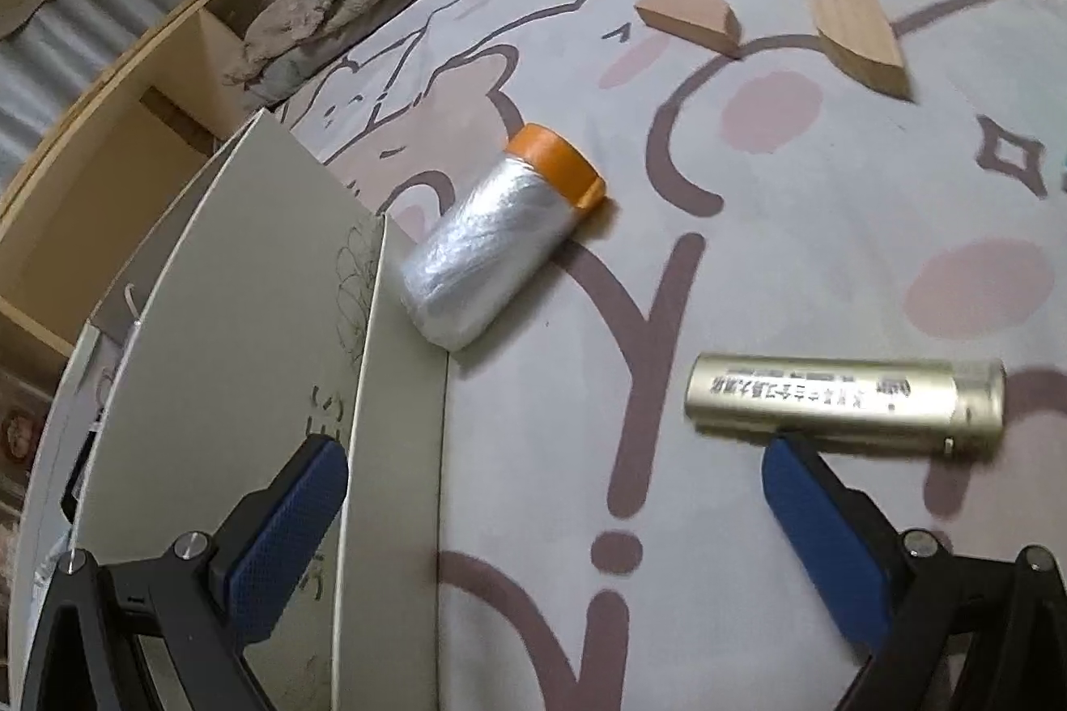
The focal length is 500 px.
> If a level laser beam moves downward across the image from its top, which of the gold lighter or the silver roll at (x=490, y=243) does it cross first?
the silver roll
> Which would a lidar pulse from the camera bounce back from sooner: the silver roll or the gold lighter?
the gold lighter
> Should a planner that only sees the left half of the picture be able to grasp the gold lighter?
no
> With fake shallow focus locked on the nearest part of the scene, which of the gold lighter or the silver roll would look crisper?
the gold lighter
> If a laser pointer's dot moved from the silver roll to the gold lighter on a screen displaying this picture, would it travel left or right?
right
